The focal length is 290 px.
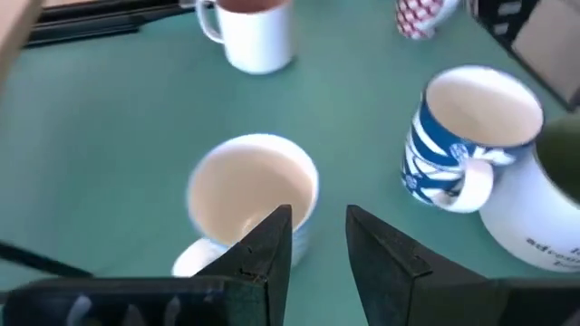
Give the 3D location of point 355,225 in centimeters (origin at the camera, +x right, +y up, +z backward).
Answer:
(2.0, -1.9, -9.1)

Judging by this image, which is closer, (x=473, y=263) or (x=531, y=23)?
(x=473, y=263)

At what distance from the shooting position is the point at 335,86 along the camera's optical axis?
1.243 ft

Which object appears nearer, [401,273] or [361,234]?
[401,273]

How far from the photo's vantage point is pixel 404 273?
6.2 centimetres

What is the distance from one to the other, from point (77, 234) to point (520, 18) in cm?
84.2

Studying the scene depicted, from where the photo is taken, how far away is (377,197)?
0.29 metres

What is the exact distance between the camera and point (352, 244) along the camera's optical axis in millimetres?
96

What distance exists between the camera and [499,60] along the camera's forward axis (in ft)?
1.30

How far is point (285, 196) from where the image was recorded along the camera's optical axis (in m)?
0.23

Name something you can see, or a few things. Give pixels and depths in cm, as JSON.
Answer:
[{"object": "round cream mug", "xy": [254, 196], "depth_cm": 23.6}, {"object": "blue-striped mug", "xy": [471, 136], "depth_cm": 20.5}]

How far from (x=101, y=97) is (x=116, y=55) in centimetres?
8.8

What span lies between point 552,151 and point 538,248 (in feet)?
0.25

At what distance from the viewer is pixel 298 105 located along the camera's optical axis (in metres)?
0.36

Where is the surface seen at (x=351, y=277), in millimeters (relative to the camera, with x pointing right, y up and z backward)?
(50, -96, -251)

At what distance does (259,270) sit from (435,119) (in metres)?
0.19

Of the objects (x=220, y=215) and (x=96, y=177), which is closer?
(x=220, y=215)

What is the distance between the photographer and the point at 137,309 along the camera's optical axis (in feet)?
0.12
